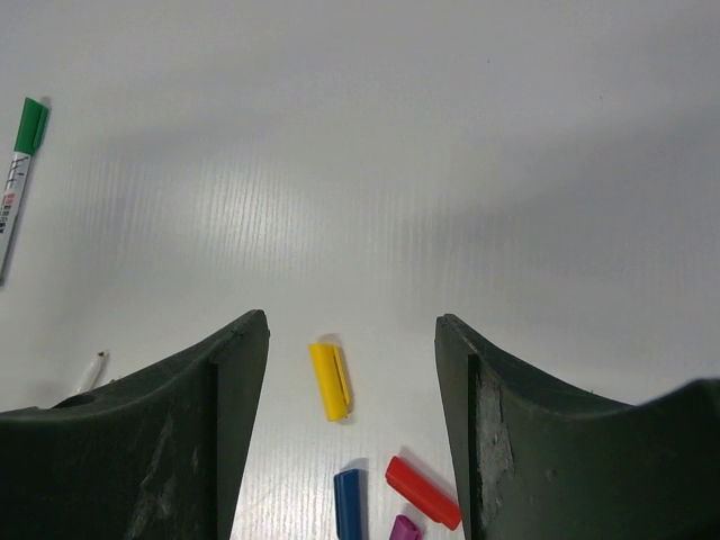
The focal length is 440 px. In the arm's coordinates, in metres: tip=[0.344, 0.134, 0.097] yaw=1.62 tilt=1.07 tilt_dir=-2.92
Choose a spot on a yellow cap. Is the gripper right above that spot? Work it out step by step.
Yellow cap: at (326, 354)
Where the gripper would land: (412, 324)
Gap right in the picture: about -0.045 m
Gap up in the picture: about -0.016 m
Picture right, in the arm's axes = (cos(yaw), sin(yaw)) = (cos(1.62), sin(1.62)) = (-0.049, 0.999)
Picture up, in the arm's axes = (-sin(yaw), cos(yaw)) = (-0.999, -0.049)
Move = gap right * picture right + gap up * picture up = -0.045 * (-0.049, 0.999) + (-0.016) * (-0.999, -0.049) = (0.018, -0.044) m
New position = tip + move = (0.344, 0.134) + (0.018, -0.044) = (0.362, 0.090) m
Distance to move = sqrt(0.018^2 + (-0.044)^2) = 0.048 m
Lined up (within 0.02 m)? 0.048 >= 0.02, so no
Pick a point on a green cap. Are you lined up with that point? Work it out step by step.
Green cap: at (34, 120)
Where the gripper would land: (412, 324)
Gap right in the picture: about -0.278 m
Gap up in the picture: about 0.148 m
Picture right, in the arm's axes = (cos(yaw), sin(yaw)) = (cos(1.62), sin(1.62)) = (-0.049, 0.999)
Picture up, in the arm's axes = (-sin(yaw), cos(yaw)) = (-0.999, -0.049)
Move = gap right * picture right + gap up * picture up = -0.278 * (-0.049, 0.999) + 0.148 * (-0.999, -0.049) = (-0.134, -0.285) m
New position = tip + move = (0.344, 0.134) + (-0.134, -0.285) = (0.210, -0.151) m
Distance to move = sqrt((-0.134)^2 + (-0.285)^2) = 0.315 m
Lined up (within 0.02 m)? 0.315 >= 0.02, so no
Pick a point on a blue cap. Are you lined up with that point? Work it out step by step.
Blue cap: at (349, 520)
Where the gripper would land: (412, 324)
Gap right in the picture: about -0.031 m
Gap up in the picture: about -0.098 m
Picture right, in the arm's axes = (cos(yaw), sin(yaw)) = (cos(1.62), sin(1.62)) = (-0.049, 0.999)
Picture up, in the arm's axes = (-sin(yaw), cos(yaw)) = (-0.999, -0.049)
Move = gap right * picture right + gap up * picture up = -0.031 * (-0.049, 0.999) + (-0.098) * (-0.999, -0.049) = (0.099, -0.026) m
New position = tip + move = (0.344, 0.134) + (0.099, -0.026) = (0.443, 0.108) m
Distance to move = sqrt(0.099^2 + (-0.026)^2) = 0.102 m
Lined up (within 0.02 m)? 0.102 >= 0.02, so no
